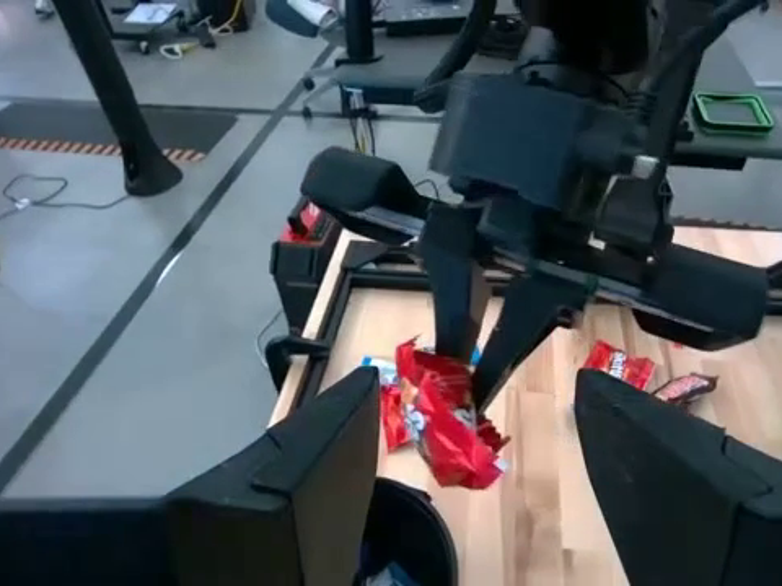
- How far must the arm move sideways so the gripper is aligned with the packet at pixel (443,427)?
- left: 0.6 centimetres
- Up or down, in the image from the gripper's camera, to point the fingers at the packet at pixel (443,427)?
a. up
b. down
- b
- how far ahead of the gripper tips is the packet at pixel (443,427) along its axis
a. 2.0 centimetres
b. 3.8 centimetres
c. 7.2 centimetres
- c
